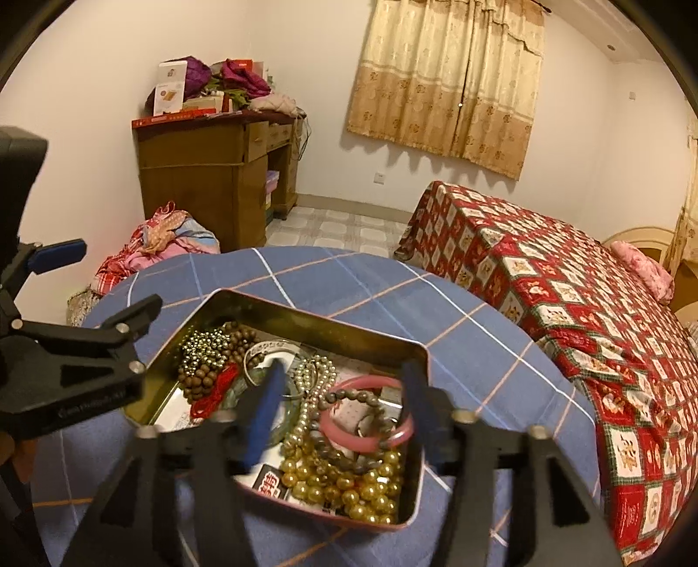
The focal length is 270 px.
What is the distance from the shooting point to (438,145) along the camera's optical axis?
176.5 centimetres

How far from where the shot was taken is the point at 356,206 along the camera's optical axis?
87.21 inches

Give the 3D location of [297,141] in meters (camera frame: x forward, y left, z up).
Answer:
(1.744, 0.325, 1.163)

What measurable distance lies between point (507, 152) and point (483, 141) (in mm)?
261

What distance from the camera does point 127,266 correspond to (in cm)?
81.3

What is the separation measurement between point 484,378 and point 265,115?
125.6 cm

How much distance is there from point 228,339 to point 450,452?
0.198 meters

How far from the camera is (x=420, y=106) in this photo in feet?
5.188

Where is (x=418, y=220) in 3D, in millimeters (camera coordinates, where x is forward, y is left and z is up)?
(1406, -431, 426)

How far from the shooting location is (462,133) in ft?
5.436

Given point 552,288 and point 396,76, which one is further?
point 396,76

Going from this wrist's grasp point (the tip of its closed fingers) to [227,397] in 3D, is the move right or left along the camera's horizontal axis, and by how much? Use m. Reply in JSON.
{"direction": "left", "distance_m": 0.088}

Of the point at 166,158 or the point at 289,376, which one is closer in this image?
the point at 289,376

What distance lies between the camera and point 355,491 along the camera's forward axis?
13.5 cm

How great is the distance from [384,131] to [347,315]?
77.61 inches

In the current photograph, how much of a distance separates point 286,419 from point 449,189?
117.6 cm

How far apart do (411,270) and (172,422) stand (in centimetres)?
35.6

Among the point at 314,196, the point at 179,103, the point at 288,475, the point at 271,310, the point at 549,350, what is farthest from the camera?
the point at 314,196

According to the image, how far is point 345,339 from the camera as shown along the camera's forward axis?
23.7 centimetres

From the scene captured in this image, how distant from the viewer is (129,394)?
0.294ft

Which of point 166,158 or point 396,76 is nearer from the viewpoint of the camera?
point 166,158

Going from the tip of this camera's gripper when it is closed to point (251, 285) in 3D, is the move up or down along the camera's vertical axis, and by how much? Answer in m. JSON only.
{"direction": "up", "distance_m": 0.051}

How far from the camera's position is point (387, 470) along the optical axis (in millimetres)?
148

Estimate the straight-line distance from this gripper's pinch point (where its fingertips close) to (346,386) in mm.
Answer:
97

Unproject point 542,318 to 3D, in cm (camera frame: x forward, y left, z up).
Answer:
(39.2, -37.2, -3.8)

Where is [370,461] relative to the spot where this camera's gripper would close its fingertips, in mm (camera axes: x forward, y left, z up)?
(26, -19, -74)

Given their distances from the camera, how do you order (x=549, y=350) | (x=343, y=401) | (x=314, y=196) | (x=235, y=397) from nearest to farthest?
(x=235, y=397) < (x=343, y=401) < (x=549, y=350) < (x=314, y=196)
